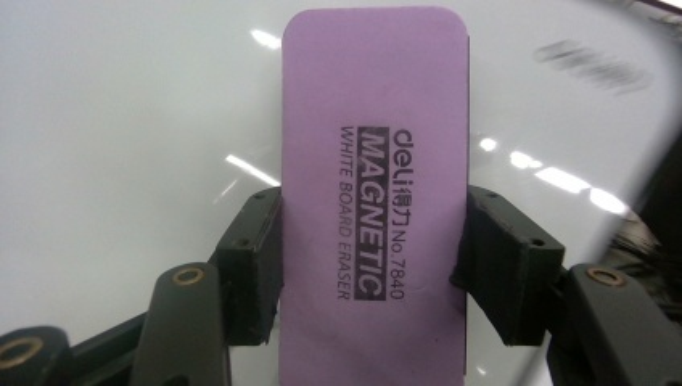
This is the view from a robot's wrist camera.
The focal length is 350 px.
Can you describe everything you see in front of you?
A purple Deli magnetic whiteboard eraser sits between my two dark gripper fingers, above a glossy white surface. The surface has bright light reflections and a grey smudge near the upper right. Beyond its edge on the right, the background is dark and blurry.

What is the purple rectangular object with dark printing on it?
A magnetic whiteboard eraser.

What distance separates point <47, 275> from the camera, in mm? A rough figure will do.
149 mm.

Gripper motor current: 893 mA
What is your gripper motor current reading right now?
893 mA.

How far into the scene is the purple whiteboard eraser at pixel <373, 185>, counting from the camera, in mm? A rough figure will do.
It's 88 mm away.

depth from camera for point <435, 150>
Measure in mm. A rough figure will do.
That's 86 mm.

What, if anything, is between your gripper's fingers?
A purple Deli whiteboard eraser is between my gripper's two dark fingers.

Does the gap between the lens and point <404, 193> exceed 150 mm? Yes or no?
no

